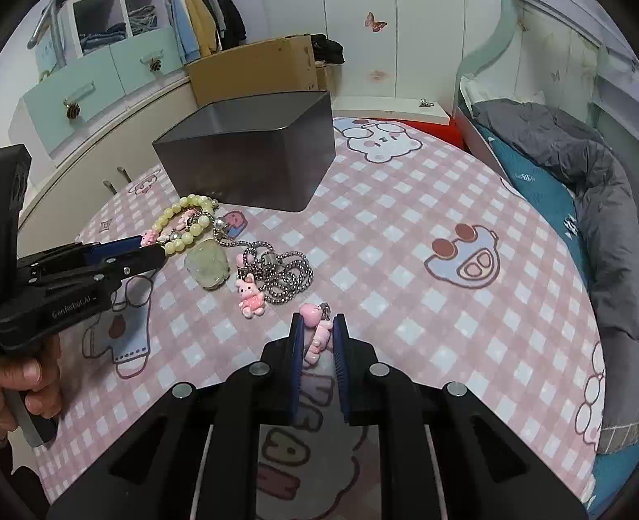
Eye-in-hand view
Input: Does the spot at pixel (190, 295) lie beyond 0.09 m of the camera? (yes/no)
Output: yes
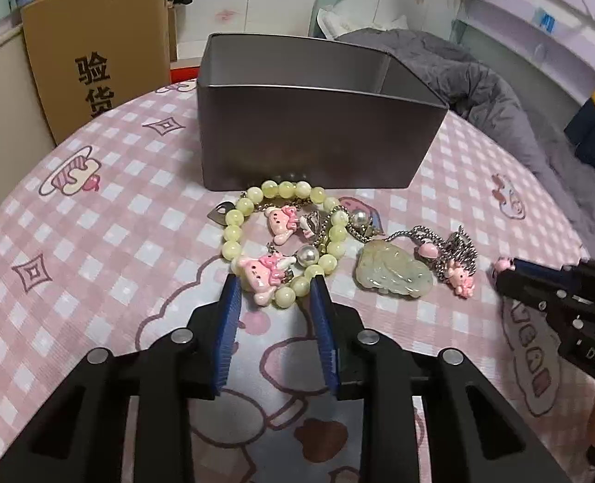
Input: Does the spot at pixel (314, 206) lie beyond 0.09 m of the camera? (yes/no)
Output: yes
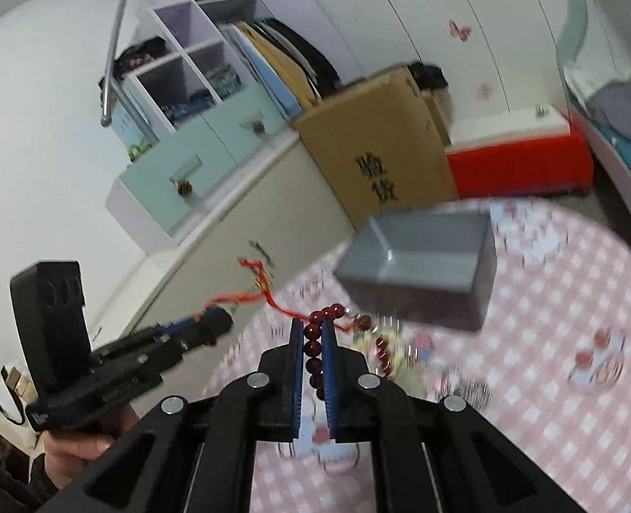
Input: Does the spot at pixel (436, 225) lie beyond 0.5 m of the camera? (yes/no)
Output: no
